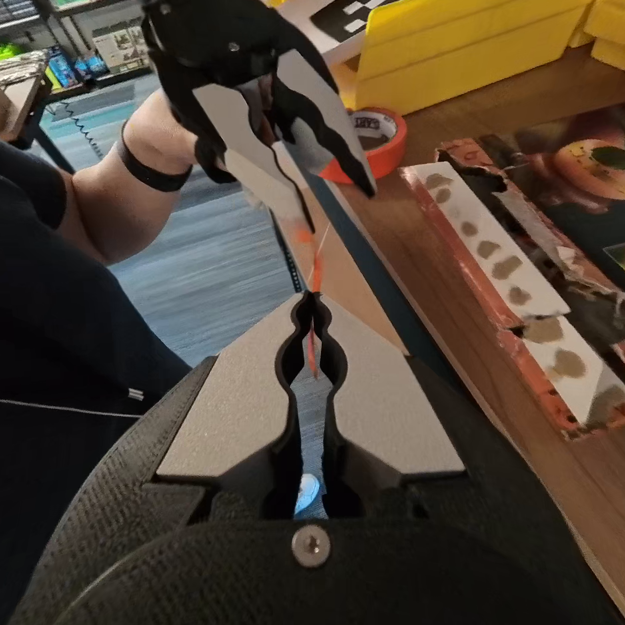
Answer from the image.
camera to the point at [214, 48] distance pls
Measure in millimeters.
Depth: 191 mm.

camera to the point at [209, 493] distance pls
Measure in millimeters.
Depth: 61 mm.

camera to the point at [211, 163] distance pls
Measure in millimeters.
Depth: 225 mm.

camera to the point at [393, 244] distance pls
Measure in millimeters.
Depth: 260 mm.

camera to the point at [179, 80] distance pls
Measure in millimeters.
Depth: 186 mm.

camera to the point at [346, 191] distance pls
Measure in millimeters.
Depth: 307 mm.

